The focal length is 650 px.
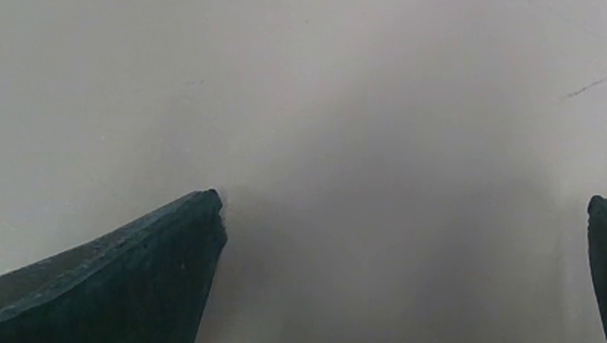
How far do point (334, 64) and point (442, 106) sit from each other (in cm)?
3.3

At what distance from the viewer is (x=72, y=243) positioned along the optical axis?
0.177m

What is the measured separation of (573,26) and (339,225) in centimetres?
9.5

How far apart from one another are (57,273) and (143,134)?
8.4 cm

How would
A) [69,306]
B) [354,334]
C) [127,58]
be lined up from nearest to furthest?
[69,306] → [354,334] → [127,58]

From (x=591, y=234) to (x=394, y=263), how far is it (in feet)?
0.174

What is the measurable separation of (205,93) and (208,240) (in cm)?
5.2

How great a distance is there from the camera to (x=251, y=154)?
180 millimetres

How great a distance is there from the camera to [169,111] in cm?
18.5

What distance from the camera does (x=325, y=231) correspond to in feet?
0.569

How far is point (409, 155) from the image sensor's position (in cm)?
17.7

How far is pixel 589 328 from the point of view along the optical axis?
165mm

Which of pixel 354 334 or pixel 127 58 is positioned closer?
pixel 354 334

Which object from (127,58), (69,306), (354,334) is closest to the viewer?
(69,306)

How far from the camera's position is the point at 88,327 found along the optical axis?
10.2cm

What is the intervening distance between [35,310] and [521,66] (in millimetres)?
144

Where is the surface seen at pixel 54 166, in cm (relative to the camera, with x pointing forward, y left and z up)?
(18.2, 6.3, 0.2)

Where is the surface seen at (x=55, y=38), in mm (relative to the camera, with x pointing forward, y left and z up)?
(192, 67, 37)

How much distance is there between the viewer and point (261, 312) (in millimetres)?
170

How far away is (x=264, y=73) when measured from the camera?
18.6 cm

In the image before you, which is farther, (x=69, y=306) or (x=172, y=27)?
(x=172, y=27)

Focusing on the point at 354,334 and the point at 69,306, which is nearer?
the point at 69,306

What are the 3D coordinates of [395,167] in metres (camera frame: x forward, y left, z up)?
(0.176, -0.026, 0.001)
